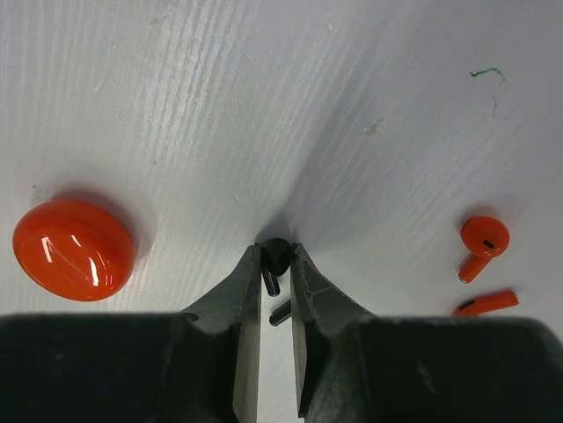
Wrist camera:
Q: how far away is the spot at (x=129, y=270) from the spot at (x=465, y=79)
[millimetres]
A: 150 mm
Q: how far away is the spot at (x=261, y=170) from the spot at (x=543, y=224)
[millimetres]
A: 112 mm
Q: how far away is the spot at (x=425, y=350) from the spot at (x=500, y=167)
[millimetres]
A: 116 mm
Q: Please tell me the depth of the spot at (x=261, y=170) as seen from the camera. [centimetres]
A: 13.2 cm
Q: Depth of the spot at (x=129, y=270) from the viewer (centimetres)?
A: 15.1 cm
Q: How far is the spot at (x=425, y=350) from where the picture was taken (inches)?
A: 1.3 in
